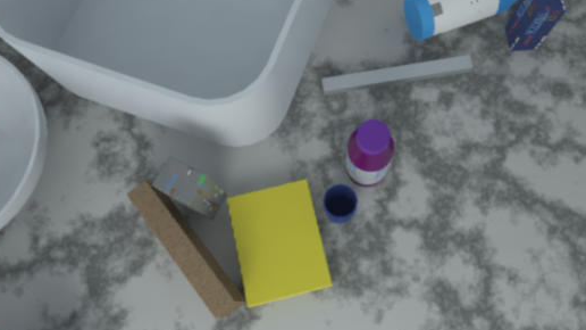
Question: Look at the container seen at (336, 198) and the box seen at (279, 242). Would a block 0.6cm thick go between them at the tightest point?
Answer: yes

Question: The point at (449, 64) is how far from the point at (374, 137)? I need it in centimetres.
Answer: 18.9cm

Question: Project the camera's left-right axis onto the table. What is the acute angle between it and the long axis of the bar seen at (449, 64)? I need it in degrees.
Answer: 8°

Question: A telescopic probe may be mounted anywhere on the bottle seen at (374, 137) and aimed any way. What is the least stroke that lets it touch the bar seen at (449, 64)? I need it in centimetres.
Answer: 7.2cm

